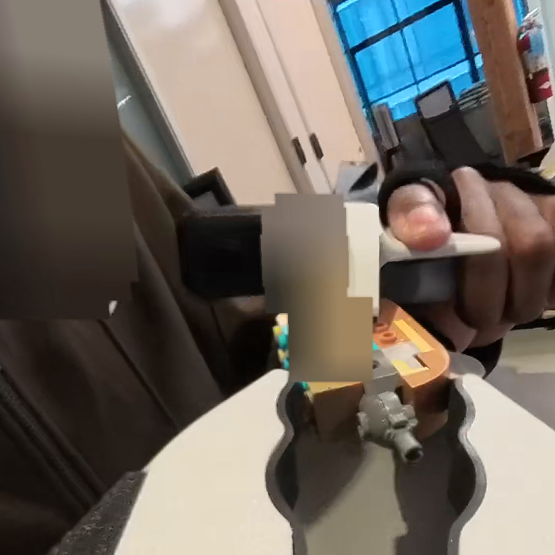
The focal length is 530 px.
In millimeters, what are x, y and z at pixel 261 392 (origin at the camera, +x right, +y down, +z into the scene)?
(-3, 26, 117)

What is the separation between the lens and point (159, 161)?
129.43 inches

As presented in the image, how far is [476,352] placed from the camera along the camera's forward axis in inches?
11.39

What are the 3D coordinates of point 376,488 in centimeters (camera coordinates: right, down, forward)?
(5.7, 12.3, 28.6)

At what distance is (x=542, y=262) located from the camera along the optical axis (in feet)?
0.696

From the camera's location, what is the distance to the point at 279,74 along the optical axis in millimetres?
4059

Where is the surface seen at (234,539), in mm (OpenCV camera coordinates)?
(-7, 39, 75)

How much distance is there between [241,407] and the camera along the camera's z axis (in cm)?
11.1

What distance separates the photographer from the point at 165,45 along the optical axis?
339.7 cm

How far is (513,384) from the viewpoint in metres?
0.331

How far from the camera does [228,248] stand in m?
0.288

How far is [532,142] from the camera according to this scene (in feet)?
9.361
